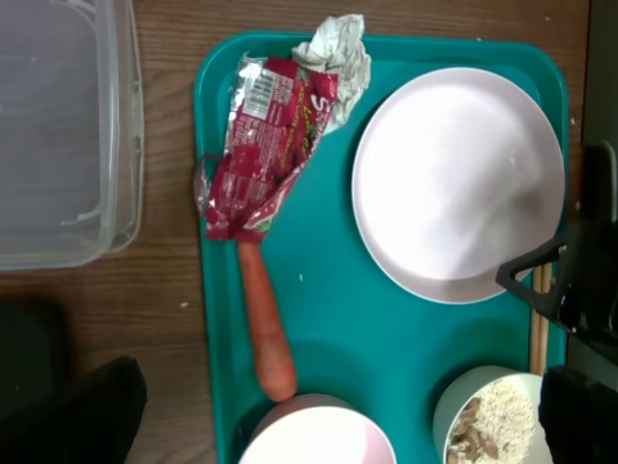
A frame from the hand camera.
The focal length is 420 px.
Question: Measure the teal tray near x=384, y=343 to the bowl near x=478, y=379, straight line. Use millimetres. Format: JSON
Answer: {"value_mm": 81}

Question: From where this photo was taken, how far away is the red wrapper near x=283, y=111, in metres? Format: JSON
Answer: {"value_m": 0.293}

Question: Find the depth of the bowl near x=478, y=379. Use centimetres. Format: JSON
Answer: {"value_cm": 34.1}

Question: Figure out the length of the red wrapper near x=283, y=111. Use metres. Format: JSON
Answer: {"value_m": 0.128}

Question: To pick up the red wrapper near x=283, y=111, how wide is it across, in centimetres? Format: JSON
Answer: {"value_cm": 5.9}

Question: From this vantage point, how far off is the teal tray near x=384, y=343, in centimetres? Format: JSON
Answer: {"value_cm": 35.1}

